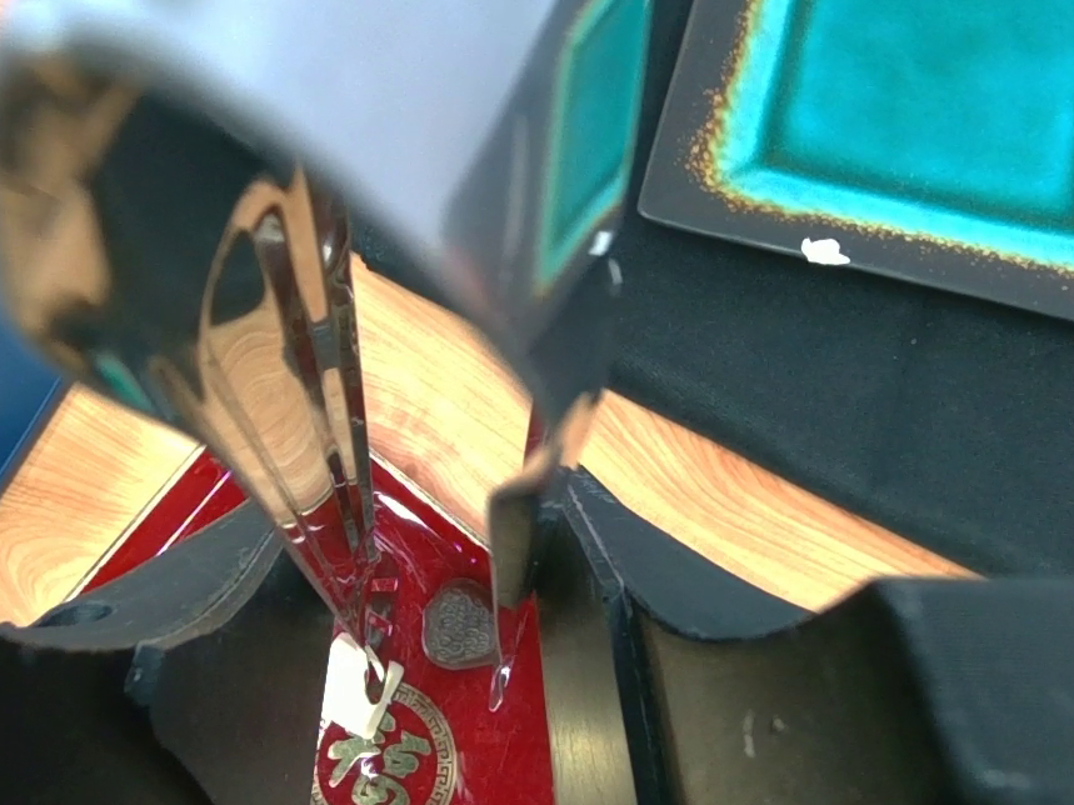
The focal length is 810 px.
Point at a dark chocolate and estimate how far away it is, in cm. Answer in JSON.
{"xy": [460, 621], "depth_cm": 27.3}
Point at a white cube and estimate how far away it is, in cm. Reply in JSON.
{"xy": [354, 688], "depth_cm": 27.3}
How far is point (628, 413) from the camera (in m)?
0.31
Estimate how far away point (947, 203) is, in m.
0.30
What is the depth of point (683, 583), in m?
0.08
